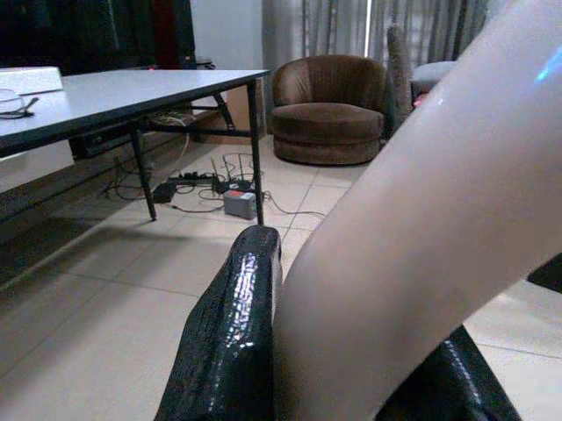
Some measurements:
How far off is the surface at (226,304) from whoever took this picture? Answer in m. Looks like 0.06 m.
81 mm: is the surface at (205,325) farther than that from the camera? Nope
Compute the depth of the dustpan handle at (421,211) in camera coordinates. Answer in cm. Around 6 cm.
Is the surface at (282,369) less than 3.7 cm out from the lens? Nope
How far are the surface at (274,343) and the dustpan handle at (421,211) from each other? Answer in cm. About 3 cm, straight-line.
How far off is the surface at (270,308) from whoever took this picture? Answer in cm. Around 6 cm.
